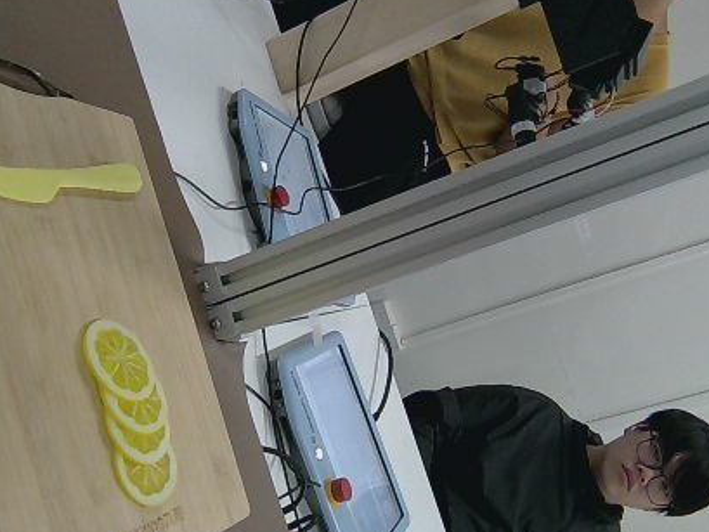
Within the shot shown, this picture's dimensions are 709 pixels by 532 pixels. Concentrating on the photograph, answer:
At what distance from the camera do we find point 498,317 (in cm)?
252.9

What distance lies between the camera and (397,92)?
5.385ft

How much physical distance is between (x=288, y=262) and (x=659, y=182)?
283 mm

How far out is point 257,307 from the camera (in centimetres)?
65.7

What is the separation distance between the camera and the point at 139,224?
0.606 meters

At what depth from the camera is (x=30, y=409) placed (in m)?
0.445

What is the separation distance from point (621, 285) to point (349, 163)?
1166mm

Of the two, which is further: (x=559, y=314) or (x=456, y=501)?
(x=559, y=314)

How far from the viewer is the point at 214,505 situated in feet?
1.872

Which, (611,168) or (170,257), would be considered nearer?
(611,168)

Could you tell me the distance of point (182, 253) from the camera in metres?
0.666

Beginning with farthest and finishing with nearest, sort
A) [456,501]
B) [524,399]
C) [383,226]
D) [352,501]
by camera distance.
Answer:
1. [524,399]
2. [456,501]
3. [352,501]
4. [383,226]

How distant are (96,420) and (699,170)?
1.405 ft

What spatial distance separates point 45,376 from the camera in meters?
0.465

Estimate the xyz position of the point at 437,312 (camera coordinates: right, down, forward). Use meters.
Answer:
(0.270, 0.152, 2.594)

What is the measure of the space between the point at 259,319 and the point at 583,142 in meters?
0.286

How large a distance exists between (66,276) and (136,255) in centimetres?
8.2

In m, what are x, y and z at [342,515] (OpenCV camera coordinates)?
(-0.015, 0.299, 0.944)

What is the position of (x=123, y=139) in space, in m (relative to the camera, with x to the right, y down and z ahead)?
(-0.177, -0.097, 0.626)

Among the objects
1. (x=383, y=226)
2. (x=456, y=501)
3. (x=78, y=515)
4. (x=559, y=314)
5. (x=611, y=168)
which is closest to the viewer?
(x=78, y=515)

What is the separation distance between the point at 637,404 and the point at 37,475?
225.2 centimetres

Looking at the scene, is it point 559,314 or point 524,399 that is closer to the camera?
point 524,399

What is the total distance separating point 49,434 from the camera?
0.452 meters
